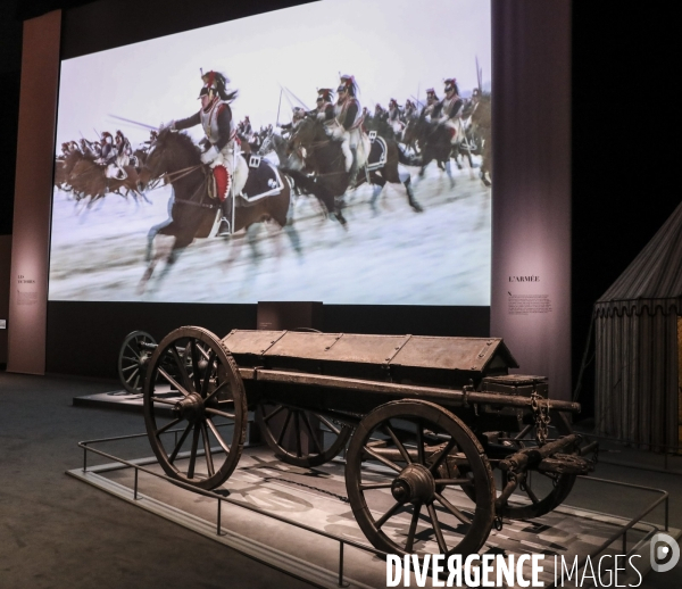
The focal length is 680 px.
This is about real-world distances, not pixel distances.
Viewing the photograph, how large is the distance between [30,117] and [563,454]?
12.6 metres

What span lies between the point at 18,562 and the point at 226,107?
8.01 metres

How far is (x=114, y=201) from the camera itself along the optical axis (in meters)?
11.5

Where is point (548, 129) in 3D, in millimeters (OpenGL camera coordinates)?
(2361, 1882, -7758)

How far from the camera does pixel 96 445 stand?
6723 mm

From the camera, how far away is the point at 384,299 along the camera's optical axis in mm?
8578

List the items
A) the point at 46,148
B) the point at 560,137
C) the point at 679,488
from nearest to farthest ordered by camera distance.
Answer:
the point at 679,488
the point at 560,137
the point at 46,148

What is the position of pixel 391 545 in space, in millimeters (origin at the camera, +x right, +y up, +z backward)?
(241, -1196, -3254)

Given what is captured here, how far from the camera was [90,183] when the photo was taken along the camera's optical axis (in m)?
12.0

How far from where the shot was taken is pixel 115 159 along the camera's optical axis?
38.1 ft

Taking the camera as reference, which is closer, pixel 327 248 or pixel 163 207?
pixel 327 248

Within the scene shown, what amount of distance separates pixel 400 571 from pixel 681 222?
5.35 m

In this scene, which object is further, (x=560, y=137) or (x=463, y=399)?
(x=560, y=137)

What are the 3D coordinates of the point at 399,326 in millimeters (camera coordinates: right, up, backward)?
(736, -407, -8570)

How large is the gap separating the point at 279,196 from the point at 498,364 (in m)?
6.50

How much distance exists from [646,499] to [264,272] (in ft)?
19.5

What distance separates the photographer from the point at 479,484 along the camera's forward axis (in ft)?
9.87

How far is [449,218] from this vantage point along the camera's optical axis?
820cm

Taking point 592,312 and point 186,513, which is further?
point 592,312

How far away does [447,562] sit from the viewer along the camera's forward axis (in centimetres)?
311

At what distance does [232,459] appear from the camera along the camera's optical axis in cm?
409

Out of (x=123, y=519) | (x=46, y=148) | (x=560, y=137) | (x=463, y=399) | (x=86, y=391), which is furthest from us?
(x=46, y=148)

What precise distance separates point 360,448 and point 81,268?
9.87 meters
